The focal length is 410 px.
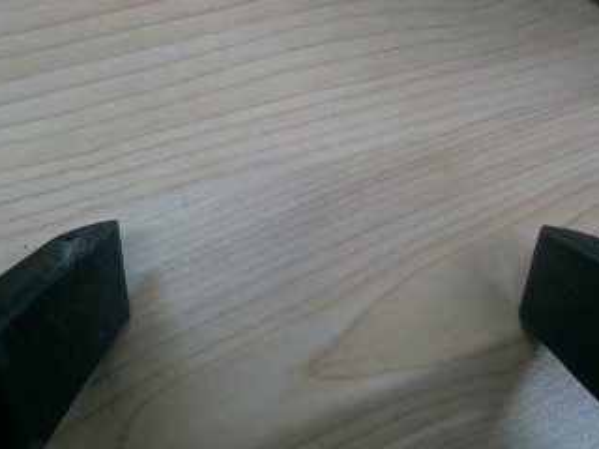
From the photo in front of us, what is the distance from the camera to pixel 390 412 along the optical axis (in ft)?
0.29

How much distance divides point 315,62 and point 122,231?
0.08 meters

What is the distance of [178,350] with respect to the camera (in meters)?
0.09

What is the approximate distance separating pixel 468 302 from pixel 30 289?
0.09 meters

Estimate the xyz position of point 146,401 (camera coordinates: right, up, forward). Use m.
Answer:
(-0.033, -0.039, 0.087)

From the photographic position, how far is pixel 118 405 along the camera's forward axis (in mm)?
87

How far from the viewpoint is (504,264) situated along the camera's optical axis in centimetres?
10.3

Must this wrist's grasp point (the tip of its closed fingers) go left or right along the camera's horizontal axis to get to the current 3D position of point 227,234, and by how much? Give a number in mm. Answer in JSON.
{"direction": "left", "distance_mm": 25}

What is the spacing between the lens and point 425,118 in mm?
122

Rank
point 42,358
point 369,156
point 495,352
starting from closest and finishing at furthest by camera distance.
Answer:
point 42,358 < point 495,352 < point 369,156

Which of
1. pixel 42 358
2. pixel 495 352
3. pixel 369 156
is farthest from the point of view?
pixel 369 156

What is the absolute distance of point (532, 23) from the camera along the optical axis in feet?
0.46

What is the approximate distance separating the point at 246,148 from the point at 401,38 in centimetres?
6.7

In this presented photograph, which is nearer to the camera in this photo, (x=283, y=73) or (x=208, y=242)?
(x=208, y=242)

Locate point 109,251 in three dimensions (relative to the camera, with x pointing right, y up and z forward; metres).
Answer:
(-0.037, -0.005, 0.079)

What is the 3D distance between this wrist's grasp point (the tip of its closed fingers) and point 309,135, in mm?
34

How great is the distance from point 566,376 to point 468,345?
22 millimetres

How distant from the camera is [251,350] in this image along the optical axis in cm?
9.2

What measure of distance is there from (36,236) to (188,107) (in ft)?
0.18

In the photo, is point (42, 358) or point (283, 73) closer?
point (42, 358)

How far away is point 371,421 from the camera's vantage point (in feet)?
0.28

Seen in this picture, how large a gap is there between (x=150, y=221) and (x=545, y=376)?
0.10 metres

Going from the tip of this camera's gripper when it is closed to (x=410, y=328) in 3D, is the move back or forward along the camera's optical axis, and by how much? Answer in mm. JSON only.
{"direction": "back", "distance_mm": 18}

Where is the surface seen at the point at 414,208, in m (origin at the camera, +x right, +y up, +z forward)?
(0.031, 0.004, 0.109)

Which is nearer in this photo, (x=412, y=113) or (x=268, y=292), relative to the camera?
(x=268, y=292)

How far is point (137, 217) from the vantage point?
0.11 meters

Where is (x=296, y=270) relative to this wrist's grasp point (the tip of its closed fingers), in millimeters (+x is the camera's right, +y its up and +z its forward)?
(-7, -4, -13)
